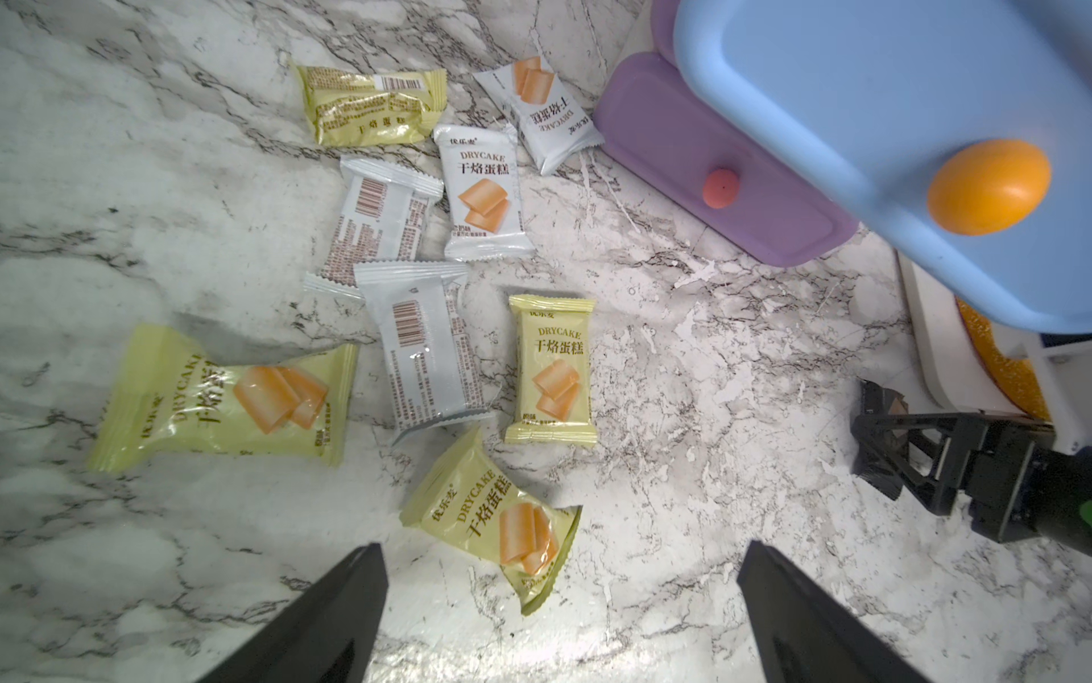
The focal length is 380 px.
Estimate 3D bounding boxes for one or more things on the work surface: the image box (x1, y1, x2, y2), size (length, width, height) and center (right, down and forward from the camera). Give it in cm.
- yellow snack packet: [89, 324, 358, 472]; [7.8, 5.1, 3.0]; [-12.9, 2.4, 16.7] cm
- yellow snack packet: [400, 426, 582, 616]; [7.7, 4.8, 2.7]; [-2.6, 8.2, 19.0] cm
- white snack packet: [354, 261, 489, 443]; [7.9, 5.2, 2.6]; [-6.3, 0.2, 19.9] cm
- yellow snack packet: [296, 66, 447, 147]; [7.7, 4.1, 2.6]; [-9.2, -12.5, 22.3] cm
- white snack packet: [304, 156, 444, 298]; [7.8, 5.2, 1.6]; [-9.0, -5.5, 21.0] cm
- white snack packet: [474, 57, 605, 175]; [7.9, 4.5, 2.2]; [-0.7, -14.2, 26.0] cm

